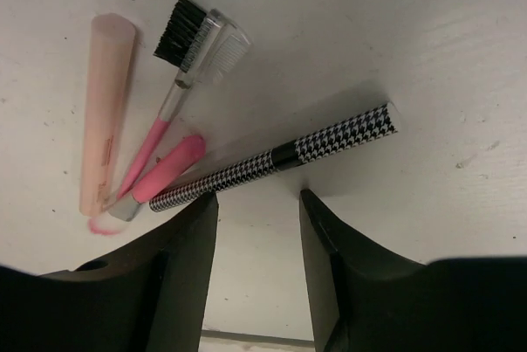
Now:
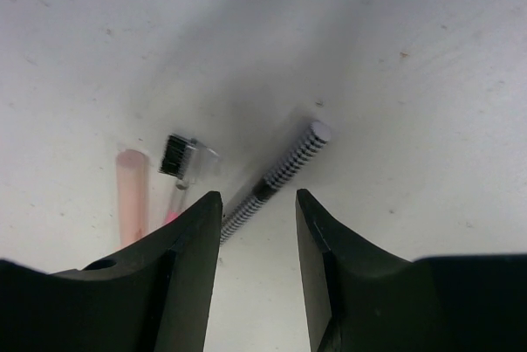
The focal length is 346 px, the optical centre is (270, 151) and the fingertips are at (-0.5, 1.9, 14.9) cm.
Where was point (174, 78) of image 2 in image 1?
out of view
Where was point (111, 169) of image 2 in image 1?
[82, 41]
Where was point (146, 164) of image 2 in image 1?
[136, 42]
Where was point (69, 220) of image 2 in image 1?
[11, 111]
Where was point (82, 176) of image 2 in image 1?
[38, 46]
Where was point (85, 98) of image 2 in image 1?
out of view
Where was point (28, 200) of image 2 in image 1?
out of view
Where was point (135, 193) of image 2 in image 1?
[113, 82]
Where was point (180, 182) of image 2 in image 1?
[182, 76]
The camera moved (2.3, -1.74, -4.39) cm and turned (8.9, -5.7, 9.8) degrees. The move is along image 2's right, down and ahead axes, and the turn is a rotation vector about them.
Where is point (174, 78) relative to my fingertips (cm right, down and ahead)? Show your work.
In image 1: out of view, so can't triangulate
Depth ≈ 13.3 cm
Right of the camera = (x − centre x) × depth / focal length = (174 − 270) × 13.3 / 346 = -3.7 cm
Down from the camera = (y − centre y) × depth / focal length = (78 − 151) × 13.3 / 346 = -2.8 cm
Offset = (right, down, depth) − fingertips = (-3.7, -2.8, 13.3) − (-0.5, 1.9, 14.9) = (-3.2, -4.7, -1.6) cm
Would closing now pinch that exact spot? no
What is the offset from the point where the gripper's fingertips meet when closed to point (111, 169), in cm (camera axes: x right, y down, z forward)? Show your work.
In image 1: (82, 41)
Lens distortion: small
Without the rotation = (82, 41) rotated by (-8.9, 5.7, -9.8) degrees = (119, 129)
Disparity in y = 129 − 169 = -40 px
Pixels from centre = 129 − 151 = -22 px
Depth = (focal length × move down − pixels from centre × move ahead) / disparity = (346 × (-1.74) − (-22) × (-4.39)) / (-40) = (-602.04 − 96.58) / (-40) = -698.62 / (-40) = 17.5 cm
Right of the camera = (x − centre x) × depth / focal length = (111 − 270) × 17.5 / 346 = -8.0 cm
Down from the camera = (y − centre y) × depth / focal length = (169 − 151) × 17.5 / 346 = 0.9 cm
Offset = (right, down, depth) − fingertips = (-8.0, 0.9, 17.5) − (-0.5, 1.9, 14.9) = (-7.5, -1.0, 2.6) cm
Would closing now pinch that exact spot? no
